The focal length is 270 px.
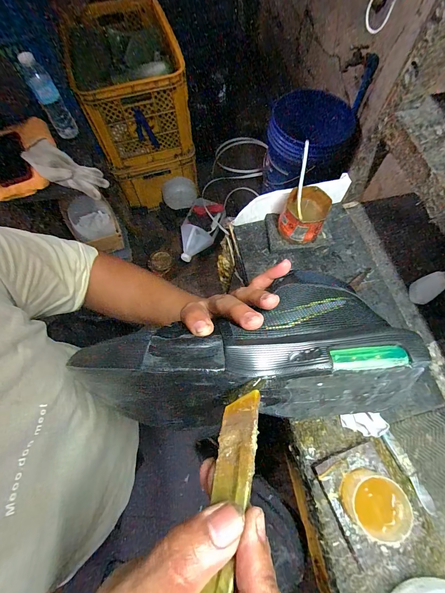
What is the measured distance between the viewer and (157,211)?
4.217ft

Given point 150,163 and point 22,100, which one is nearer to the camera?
point 22,100

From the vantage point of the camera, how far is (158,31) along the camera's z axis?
2.701 ft

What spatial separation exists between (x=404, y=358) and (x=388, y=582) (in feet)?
1.20

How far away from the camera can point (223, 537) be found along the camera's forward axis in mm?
117

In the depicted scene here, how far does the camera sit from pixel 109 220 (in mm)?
1095

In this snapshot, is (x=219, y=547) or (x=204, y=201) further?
(x=204, y=201)

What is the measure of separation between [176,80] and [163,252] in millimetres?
583

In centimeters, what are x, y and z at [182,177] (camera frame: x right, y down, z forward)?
(-17.4, -51.8, 117.0)

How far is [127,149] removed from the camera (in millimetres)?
1036

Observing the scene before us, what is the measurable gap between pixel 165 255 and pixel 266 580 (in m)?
1.08

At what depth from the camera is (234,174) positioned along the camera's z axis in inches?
50.68

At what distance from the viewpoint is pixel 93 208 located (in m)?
1.03

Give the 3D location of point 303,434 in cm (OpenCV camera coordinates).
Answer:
(12.4, 21.1, 41.1)

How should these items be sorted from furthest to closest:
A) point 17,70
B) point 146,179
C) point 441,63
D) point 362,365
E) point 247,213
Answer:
point 146,179 → point 17,70 → point 247,213 → point 441,63 → point 362,365

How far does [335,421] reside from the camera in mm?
417

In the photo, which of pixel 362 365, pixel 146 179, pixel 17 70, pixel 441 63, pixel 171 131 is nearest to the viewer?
pixel 362 365

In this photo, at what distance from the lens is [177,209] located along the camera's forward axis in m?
1.28

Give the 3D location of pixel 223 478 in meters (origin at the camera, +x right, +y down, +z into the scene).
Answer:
(0.001, 0.098, 0.144)

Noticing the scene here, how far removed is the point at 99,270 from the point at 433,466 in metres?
0.56

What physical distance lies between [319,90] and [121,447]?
119.0 cm

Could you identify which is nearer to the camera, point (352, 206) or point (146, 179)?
point (352, 206)

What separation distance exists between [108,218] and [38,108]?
1.355 ft
